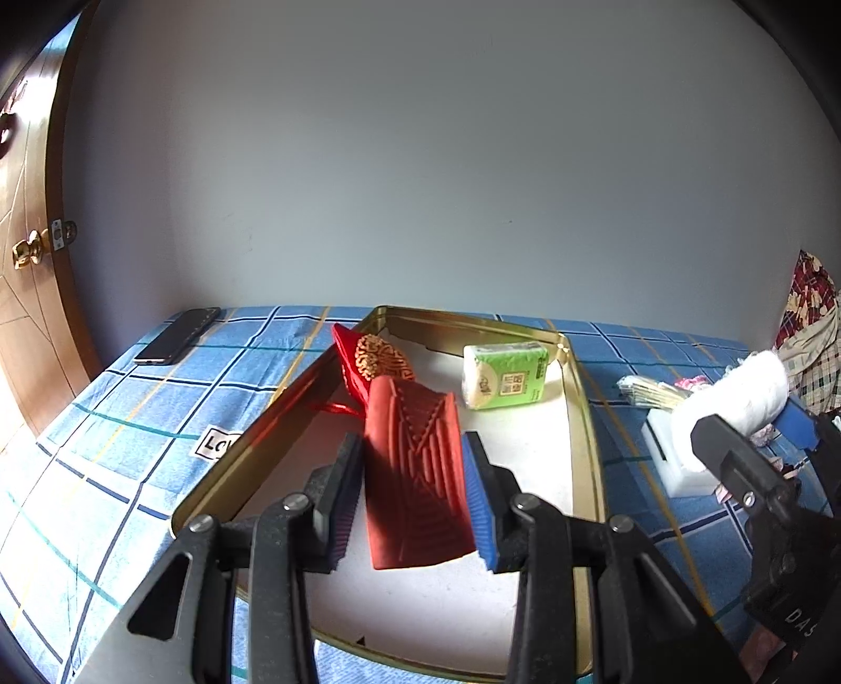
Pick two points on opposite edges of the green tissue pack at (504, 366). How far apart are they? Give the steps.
Real size ≈ 5.2 cm
Edge pixels: (503, 343), (507, 406)
Apparent size = √((507 - 503)² + (406 - 343)²) = 63 px
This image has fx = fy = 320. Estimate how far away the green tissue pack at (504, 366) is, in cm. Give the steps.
Distance from the camera = focal length · real size / apparent size = 320 · 5.2 / 63 = 26.4 cm
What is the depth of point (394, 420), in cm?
12.0
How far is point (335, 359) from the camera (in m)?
0.248
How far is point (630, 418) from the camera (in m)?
0.251
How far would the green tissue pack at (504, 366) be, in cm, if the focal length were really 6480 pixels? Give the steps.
Distance from the camera = focal length · real size / apparent size = 6480 · 5.2 / 63 = 534.9 cm
